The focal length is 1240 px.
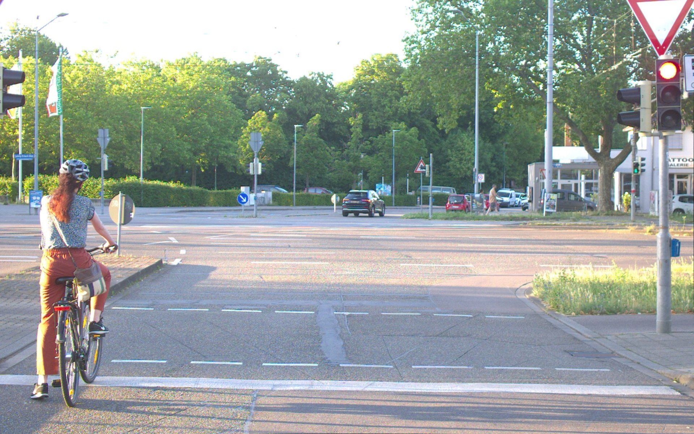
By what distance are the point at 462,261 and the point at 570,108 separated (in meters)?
45.9

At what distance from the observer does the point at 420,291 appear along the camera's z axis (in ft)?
64.0

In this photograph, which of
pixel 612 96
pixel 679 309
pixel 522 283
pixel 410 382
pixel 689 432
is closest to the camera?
pixel 689 432

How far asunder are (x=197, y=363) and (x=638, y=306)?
24.7ft

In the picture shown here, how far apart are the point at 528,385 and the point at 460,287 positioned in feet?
32.8

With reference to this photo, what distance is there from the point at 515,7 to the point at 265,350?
177ft

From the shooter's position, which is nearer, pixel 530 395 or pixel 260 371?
pixel 530 395

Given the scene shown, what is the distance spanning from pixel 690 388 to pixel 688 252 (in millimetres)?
19669

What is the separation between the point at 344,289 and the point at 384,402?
33.1 ft

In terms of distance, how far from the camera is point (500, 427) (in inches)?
336

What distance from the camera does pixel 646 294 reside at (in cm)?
1822

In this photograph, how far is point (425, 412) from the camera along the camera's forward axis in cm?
911

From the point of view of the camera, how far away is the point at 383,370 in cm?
1131

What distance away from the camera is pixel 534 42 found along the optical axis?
2492 inches

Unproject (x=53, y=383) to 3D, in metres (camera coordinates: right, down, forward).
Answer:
(-2.13, 1.24, 9.08)

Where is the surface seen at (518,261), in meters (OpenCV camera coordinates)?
(3.71, 1.04, 26.49)

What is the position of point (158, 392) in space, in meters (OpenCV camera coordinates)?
(-1.45, 1.38, 9.59)

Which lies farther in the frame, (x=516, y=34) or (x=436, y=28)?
(x=436, y=28)

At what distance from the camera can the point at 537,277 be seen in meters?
22.9

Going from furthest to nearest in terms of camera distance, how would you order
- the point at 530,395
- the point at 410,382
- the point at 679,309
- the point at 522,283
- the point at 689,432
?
the point at 522,283 → the point at 679,309 → the point at 410,382 → the point at 530,395 → the point at 689,432

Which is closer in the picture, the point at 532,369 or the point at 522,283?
the point at 532,369

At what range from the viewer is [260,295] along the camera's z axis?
711 inches

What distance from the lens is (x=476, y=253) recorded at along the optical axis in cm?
2832
